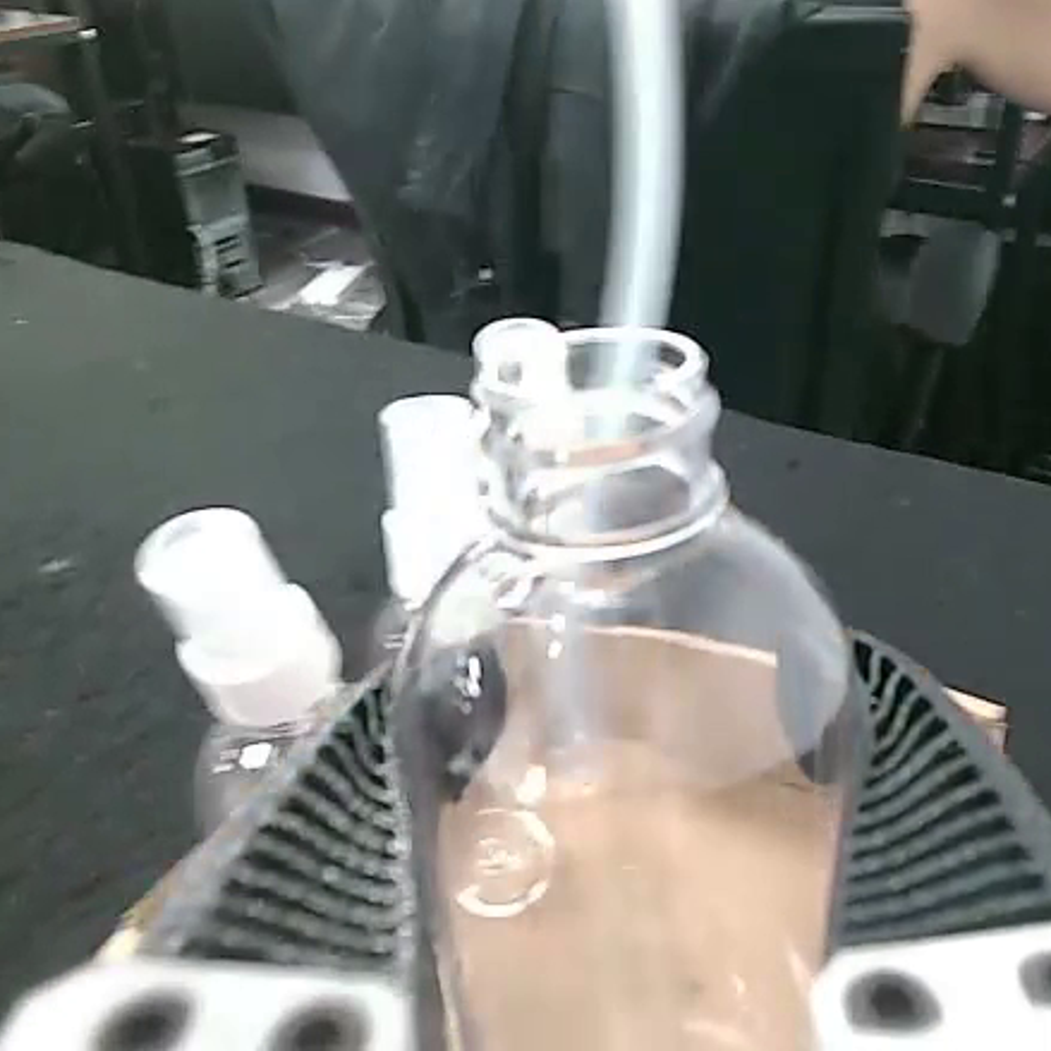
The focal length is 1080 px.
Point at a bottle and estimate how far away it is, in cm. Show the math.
Location: (259, 654)
Endpoints: (187, 675), (333, 638)
Apparent size = sqrt((333 - 187)**2 + (675 - 638)**2) = 151 px
True size ~ 2.7 cm
Depth = focal length * true size / apparent size = 1080 * 2.7 / 151 = 19.3 cm
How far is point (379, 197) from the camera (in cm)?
68.5
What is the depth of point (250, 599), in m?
0.191
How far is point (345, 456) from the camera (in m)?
0.440
